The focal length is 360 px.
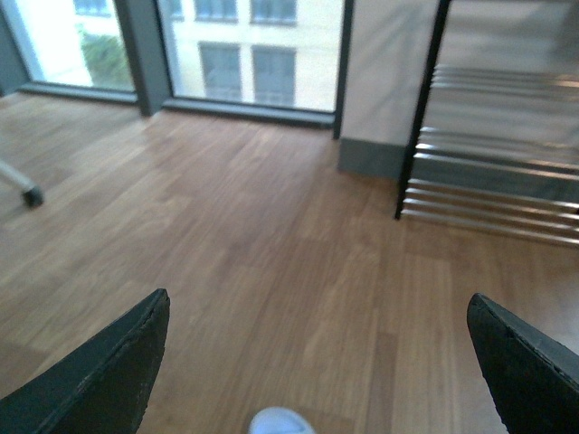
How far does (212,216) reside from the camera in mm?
992

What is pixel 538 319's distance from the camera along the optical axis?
2.335 feet

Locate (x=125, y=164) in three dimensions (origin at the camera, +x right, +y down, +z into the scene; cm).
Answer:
(-57.3, -20.0, 124.8)

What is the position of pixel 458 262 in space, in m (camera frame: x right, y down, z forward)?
(0.399, 0.098, 0.850)

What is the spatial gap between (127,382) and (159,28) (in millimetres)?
1771

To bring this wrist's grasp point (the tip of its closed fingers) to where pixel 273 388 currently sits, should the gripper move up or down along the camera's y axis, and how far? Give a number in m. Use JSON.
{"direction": "down", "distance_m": 0.256}

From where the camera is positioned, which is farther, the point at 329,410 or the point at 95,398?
the point at 329,410

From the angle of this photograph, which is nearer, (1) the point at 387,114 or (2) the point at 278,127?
(1) the point at 387,114

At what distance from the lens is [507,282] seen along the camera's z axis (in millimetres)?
795

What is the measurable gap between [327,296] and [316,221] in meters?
0.28

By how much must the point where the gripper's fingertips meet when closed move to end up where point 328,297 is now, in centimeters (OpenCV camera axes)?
(7.4, 13.7, 65.8)

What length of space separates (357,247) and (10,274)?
2.637 ft

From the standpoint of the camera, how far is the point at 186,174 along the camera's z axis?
119.6cm

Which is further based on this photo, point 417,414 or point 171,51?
point 171,51

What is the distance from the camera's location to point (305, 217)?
99.6 cm

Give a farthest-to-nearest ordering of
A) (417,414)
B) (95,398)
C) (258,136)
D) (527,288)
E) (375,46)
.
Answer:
(258,136) → (375,46) → (527,288) → (417,414) → (95,398)

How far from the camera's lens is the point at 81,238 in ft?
2.98

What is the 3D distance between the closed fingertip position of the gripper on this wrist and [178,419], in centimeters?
56.8

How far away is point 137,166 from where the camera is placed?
4.042ft

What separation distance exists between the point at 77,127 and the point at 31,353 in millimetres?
1162

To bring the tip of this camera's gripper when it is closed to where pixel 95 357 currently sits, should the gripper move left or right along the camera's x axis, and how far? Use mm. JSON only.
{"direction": "left", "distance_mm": 46}

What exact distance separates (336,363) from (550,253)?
0.64 metres

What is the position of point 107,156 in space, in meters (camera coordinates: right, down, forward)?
(-0.659, -0.233, 1.292)

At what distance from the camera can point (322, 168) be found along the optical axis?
4.100 feet

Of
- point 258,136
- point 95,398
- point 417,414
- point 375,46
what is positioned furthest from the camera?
point 258,136

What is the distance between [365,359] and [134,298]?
1.574 feet

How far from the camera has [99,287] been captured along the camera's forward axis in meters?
0.77
